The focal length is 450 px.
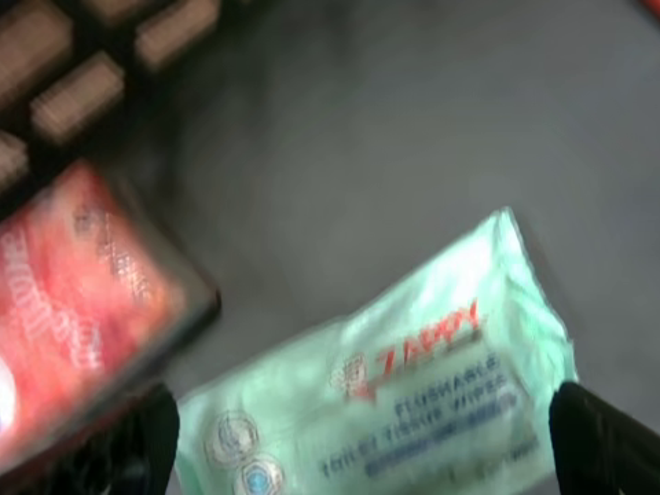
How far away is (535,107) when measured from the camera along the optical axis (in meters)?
0.152

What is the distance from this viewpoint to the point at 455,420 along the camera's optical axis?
13.8 centimetres

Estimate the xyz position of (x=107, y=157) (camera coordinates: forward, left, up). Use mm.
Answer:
(160, 75, 31)

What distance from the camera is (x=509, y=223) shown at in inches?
5.76

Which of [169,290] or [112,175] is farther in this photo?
[112,175]

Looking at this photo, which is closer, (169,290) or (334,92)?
(169,290)

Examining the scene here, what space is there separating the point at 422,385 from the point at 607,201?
91mm

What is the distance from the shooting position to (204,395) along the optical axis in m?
0.151

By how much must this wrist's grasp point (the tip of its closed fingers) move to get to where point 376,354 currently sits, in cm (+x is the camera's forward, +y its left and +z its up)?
(4.8, -0.7, 0.0)

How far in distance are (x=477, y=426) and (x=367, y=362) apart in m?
0.041

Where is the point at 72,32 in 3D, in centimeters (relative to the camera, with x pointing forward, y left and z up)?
(12.3, 6.7, 5.7)

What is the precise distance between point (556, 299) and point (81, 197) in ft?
0.507

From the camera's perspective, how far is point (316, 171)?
0.157m

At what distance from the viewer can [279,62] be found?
0.520 ft

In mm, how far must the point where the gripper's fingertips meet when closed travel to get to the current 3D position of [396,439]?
54

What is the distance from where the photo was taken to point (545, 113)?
0.152m

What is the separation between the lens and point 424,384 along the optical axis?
5.50 inches

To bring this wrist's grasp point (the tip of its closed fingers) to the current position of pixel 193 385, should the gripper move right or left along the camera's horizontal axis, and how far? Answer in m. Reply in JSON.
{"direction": "left", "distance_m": 0.054}

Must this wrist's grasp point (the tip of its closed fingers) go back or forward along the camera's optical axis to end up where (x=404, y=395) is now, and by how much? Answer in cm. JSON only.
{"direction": "forward", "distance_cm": 4.5}

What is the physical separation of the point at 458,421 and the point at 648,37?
15.1 cm

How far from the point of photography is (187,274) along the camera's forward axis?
0.143 meters

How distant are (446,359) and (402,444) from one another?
30 mm

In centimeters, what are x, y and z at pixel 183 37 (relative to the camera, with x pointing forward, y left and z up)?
(14.6, 4.6, 6.7)

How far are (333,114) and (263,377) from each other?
0.302 ft
